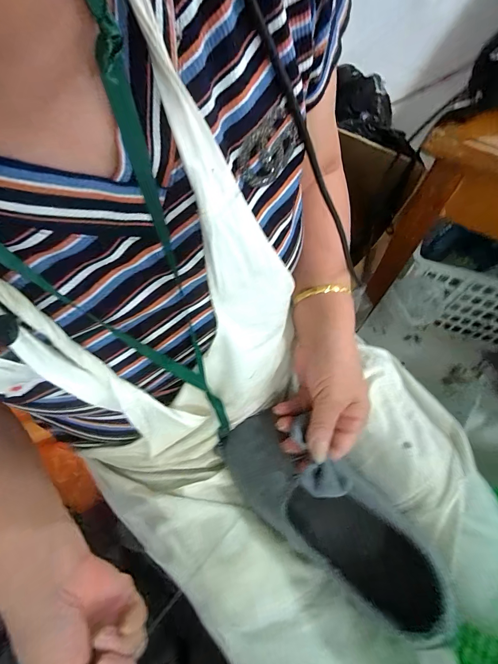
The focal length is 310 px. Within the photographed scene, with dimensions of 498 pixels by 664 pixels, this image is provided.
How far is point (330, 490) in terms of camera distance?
10.66 inches

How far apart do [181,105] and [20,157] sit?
0.228 feet

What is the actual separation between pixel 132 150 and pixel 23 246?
0.067m

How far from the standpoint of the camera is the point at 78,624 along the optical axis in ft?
0.769

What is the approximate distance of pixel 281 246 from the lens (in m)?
0.228

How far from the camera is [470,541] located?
0.915 feet

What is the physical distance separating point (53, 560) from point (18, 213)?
0.865 ft

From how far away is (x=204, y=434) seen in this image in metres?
0.302

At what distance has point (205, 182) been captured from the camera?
16.0 cm

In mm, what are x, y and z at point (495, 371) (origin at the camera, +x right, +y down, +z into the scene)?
(648, 103, 822)

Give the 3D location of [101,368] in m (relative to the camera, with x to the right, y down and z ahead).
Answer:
(-0.091, 0.023, 0.194)

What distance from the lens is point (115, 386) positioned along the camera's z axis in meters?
0.204

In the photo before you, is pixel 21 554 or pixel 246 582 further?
pixel 246 582

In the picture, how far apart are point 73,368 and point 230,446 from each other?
0.195 meters

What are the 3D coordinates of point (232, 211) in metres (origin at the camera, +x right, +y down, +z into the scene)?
(-0.009, -0.069, 0.179)

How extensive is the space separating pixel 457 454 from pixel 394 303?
0.465m

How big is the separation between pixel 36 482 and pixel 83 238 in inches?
9.89

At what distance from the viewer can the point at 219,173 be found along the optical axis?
163 mm

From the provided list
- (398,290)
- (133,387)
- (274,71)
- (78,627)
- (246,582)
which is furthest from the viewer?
(398,290)

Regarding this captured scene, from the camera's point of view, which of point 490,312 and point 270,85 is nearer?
point 270,85

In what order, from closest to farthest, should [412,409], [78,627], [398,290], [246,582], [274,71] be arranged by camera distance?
[274,71]
[78,627]
[246,582]
[412,409]
[398,290]

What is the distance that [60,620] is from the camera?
0.753 feet

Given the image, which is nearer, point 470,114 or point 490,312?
point 470,114
